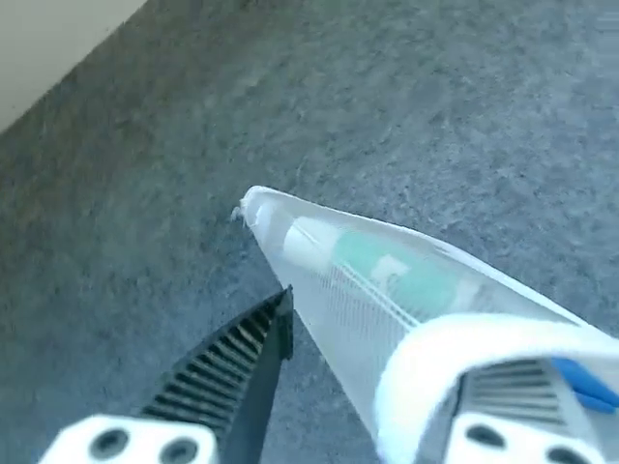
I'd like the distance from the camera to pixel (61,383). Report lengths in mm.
369 mm
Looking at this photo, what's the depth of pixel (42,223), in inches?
15.6 in
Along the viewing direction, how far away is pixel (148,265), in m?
0.360 m
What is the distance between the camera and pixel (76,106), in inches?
15.9 in
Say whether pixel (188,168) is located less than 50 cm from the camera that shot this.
yes
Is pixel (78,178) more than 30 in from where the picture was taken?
no
